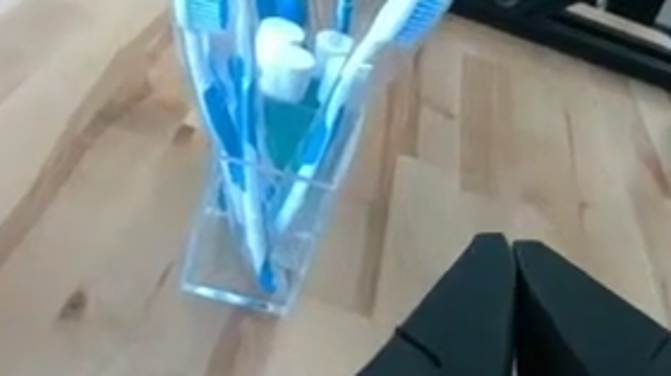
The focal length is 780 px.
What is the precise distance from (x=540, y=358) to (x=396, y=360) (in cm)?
2.2

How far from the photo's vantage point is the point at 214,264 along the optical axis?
38.0 centimetres

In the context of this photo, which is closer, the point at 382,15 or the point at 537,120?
the point at 382,15

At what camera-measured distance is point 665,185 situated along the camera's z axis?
0.581m

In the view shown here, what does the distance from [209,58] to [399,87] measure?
30.8cm

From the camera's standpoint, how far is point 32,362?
32.3 centimetres

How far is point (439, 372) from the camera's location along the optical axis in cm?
6.8

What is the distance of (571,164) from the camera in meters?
0.566

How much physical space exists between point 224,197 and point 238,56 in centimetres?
8.2

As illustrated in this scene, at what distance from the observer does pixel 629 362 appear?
0.068m

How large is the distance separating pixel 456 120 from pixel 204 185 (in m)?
0.216

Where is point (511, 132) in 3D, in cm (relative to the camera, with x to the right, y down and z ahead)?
(13.4, -4.2, 57.6)

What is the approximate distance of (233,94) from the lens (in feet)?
1.045

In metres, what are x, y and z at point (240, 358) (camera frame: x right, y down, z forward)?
(-0.039, 0.073, 0.350)

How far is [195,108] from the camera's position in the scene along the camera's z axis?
1.579ft

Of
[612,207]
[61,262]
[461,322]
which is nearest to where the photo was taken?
[461,322]

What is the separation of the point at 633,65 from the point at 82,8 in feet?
1.650

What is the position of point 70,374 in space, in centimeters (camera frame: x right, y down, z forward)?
(-10.1, 7.2, 32.3)

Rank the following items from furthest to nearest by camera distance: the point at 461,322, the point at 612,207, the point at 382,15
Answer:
the point at 612,207 > the point at 382,15 > the point at 461,322

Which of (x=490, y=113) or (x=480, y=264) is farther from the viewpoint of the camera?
(x=490, y=113)

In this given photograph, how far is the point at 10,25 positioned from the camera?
19.60 inches

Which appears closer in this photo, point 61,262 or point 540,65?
point 61,262

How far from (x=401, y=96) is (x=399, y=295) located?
205 millimetres
